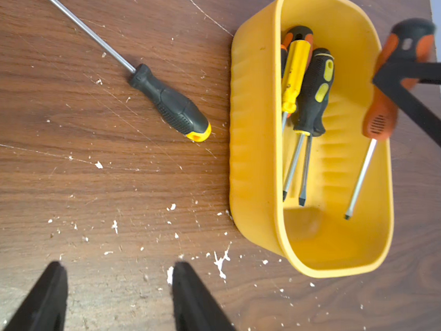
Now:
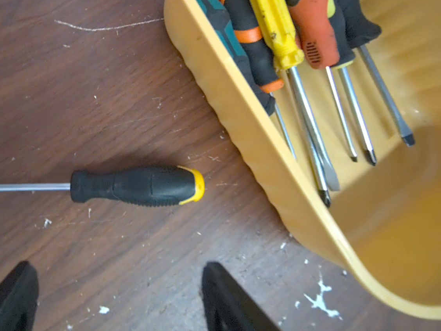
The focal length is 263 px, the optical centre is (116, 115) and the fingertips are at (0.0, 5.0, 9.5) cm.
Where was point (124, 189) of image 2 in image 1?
[167, 96]
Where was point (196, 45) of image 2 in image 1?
[255, 53]
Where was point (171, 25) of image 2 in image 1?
[240, 39]
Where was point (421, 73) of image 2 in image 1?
[333, 175]
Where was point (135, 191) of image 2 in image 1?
[173, 103]
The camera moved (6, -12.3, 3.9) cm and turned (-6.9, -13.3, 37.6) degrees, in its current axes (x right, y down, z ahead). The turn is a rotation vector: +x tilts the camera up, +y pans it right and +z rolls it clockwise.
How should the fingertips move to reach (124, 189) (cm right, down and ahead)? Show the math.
Match in image 1: (167, 96)
Lens distortion: small
Corrected for the turn = (167, 96) rotated by (6.9, 13.3, -37.6) degrees = (196, 13)
Parallax in y = 13 - 189 = -176 px
Pixels from centre = 13 - 115 = -102 px
Depth = (focal length * move down - pixels from centre * move ahead) / parallax = (263 * (-12.3) - (-102) * 3.9) / (-176) = (-3234.9 - (-397.8)) / (-176) = -2837.1 / (-176) = 16.1 cm
Right of the camera ≈ 0.5 cm
Down from the camera ≈ 4.2 cm
Offset = (right, down, depth) - fingertips = (0.5, 4.2, 16.1) - (0.0, 5.0, 9.5) = (0.5, -0.8, 6.6) cm
Between the fingers? no
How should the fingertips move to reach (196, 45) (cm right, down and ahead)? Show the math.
Match in image 1: (255, 53)
Lens distortion: small
Corrected for the turn = (255, 53) rotated by (6.9, 13.3, -37.6) degrees = (255, -102)
Parallax in y = -102 - 45 = -147 px
Pixels from centre = -102 - 115 = -217 px
Depth = (focal length * move down - pixels from centre * move ahead) / parallax = (263 * (-12.3) - (-217) * 3.9) / (-147) = (-3234.9 - (-846.3)) / (-147) = -2388.6 / (-147) = 16.2 cm
Right of the camera ≈ 4.9 cm
Down from the camera ≈ -4.0 cm
Offset = (right, down, depth) - fingertips = (4.9, -4.0, 16.2) - (0.0, 5.0, 9.5) = (4.9, -9.0, 6.7) cm
Between the fingers? no
